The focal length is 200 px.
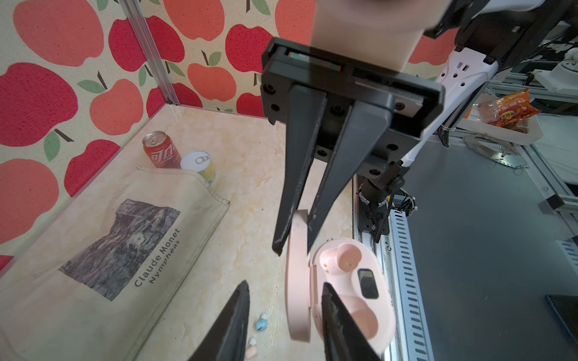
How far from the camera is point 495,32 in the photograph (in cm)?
28.8

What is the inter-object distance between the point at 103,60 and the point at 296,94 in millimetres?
778

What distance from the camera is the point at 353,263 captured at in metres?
0.108

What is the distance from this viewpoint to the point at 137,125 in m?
0.719

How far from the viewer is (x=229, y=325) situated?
0.068m

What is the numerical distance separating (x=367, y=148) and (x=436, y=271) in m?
0.485

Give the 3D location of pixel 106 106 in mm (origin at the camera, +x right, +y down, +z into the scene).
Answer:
(-540, -199, 611)

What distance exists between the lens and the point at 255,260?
0.436m

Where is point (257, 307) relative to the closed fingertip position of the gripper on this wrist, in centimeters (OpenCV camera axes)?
(-5.3, 18.3, 28.9)

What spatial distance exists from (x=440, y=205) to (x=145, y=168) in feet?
2.559

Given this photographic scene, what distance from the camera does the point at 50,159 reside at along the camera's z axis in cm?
49.7

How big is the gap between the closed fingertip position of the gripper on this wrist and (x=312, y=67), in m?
0.100

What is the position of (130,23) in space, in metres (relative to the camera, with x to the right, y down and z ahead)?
(-0.492, -0.458, 0.642)

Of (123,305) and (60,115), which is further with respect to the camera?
(60,115)

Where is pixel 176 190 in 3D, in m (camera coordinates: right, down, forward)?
(-0.243, 0.028, 0.451)

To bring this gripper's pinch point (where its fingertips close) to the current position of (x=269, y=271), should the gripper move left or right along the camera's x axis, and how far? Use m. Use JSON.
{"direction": "left", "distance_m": 0.033}

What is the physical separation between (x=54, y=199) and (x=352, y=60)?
75.4 cm

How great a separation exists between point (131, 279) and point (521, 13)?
681mm

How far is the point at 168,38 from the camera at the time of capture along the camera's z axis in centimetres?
67.8

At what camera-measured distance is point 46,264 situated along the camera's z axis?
1.396 ft

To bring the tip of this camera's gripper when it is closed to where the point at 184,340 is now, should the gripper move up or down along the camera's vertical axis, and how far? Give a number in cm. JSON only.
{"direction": "down", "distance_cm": 21.8}

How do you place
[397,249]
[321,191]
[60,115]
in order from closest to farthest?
[321,191]
[397,249]
[60,115]

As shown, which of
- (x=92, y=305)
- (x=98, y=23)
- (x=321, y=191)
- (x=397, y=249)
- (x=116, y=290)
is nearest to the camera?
(x=321, y=191)

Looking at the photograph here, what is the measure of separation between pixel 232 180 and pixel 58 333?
384 millimetres

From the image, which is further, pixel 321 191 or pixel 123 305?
pixel 123 305

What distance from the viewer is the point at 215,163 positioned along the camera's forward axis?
0.602m

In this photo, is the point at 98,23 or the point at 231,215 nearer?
the point at 231,215
